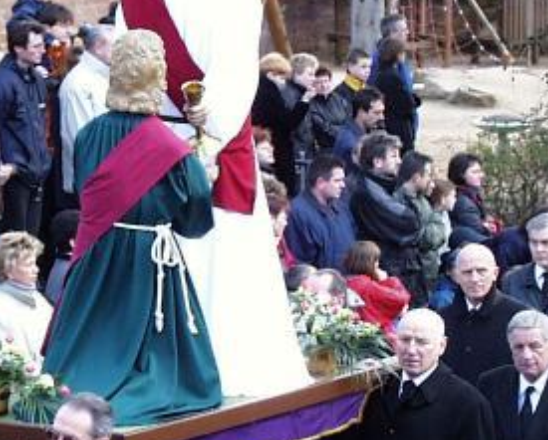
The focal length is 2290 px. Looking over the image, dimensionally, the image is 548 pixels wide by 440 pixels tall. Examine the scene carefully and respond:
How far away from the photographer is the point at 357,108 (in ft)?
52.5

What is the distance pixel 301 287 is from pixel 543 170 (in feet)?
33.4

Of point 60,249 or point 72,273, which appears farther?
point 60,249

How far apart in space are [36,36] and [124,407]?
242 inches

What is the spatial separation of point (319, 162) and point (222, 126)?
497 centimetres

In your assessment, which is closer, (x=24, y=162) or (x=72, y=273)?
(x=72, y=273)

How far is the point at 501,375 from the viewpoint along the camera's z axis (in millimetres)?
9939

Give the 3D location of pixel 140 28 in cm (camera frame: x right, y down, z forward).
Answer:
(-51, -73, 873)

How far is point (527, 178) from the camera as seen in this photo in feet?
65.3

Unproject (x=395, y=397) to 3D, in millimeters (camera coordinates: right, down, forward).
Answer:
(493, 720, 9333)

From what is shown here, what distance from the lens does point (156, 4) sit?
880cm

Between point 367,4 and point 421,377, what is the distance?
18.8 meters

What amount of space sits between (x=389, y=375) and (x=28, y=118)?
5.29 meters

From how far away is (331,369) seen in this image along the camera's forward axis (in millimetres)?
9314

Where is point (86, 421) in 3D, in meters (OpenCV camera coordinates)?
(-0.61, 0.66, 7.43)

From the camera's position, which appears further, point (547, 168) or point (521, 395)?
point (547, 168)

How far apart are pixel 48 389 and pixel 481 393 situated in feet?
7.57

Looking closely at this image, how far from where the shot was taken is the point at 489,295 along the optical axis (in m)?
11.0

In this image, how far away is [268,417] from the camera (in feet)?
28.6

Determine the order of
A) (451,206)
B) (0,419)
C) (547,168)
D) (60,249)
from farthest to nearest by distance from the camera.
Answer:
(547,168) → (451,206) → (60,249) → (0,419)

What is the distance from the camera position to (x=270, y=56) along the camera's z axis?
52.4ft

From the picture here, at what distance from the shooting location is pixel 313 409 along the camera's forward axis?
8.99 m

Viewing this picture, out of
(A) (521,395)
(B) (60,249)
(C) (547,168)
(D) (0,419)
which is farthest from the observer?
(C) (547,168)
